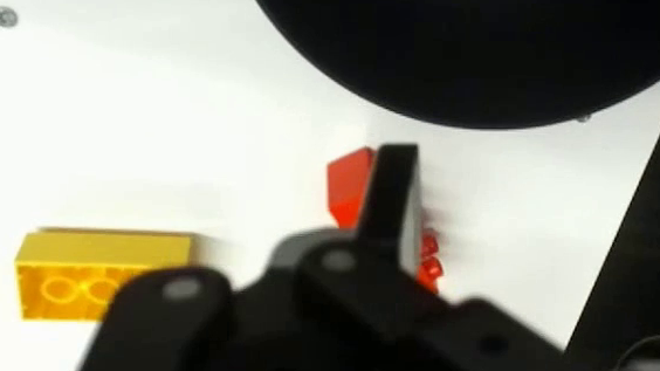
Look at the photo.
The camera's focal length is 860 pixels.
Looking from the camera, how much further away is the spot at x=445, y=267 than the spot at x=317, y=254?

roughly 285 millimetres

How much more distant than the bowl seen at x=514, y=19 is the spot at x=427, y=187?

roughly 71 millimetres

Distance of the bowl seen at x=514, y=19 relative to the spot at x=445, y=267?

roughly 140 millimetres

Is the spot at x=126, y=45 at less than 190 millimetres from the camera? Reply YES or NO.

NO

